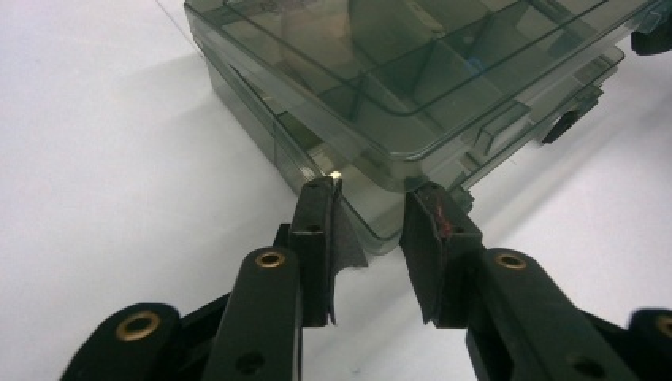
dist point 585,110 to point 320,259?
A: 32.0 cm
B: 18.8 cm

B: 18.8 cm

dist point 498,170 to point 118,254?
A: 5.1 cm
B: 19.2 cm
C: 9.9 cm

B: 19.2 cm

dist point 294,227 to point 42,170?
A: 45.1 cm
B: 14.2 cm
C: 25.3 cm

B: 14.2 cm

What is the depth value of point 498,170?
A: 27.7 cm
B: 13.5 cm
C: 19.3 cm

C: 19.3 cm

